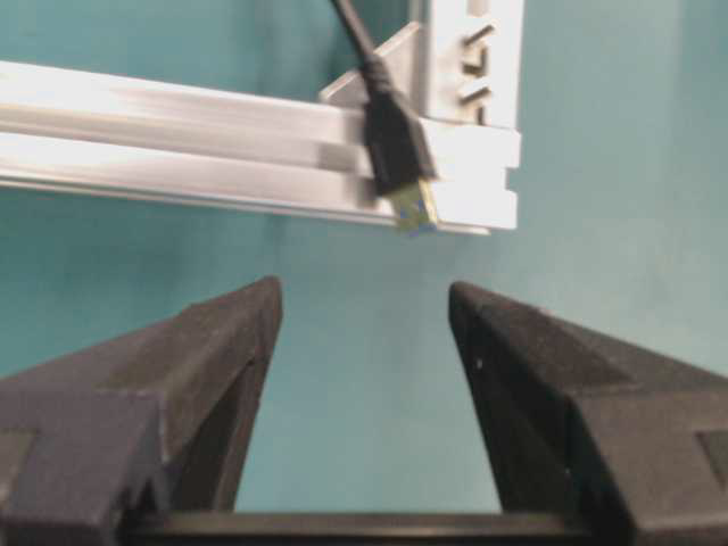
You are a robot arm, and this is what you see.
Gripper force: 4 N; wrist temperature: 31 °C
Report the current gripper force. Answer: The gripper force is 4 N.
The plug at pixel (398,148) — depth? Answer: about 19.0 centimetres
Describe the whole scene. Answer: A dark two-fingered gripper is open over a plain teal surface. Beyond it, a black cable with a USB connector hangs in front of a silver metal rail. Another metal piece joins the rail near its right end.
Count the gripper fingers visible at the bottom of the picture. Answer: There are two gripper fingers.
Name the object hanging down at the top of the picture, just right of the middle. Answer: A black USB cable
